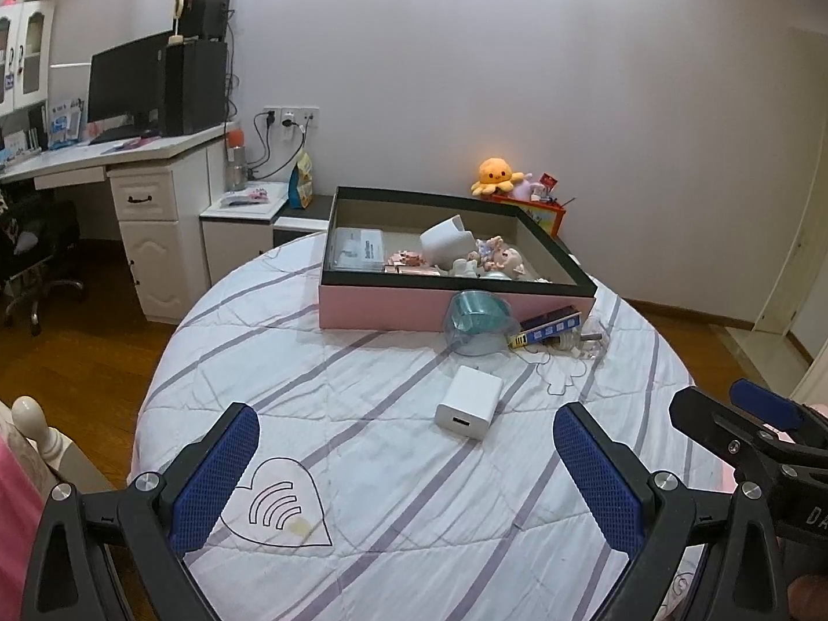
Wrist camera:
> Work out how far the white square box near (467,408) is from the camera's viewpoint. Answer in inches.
9.4 inches.
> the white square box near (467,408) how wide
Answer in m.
0.037 metres.
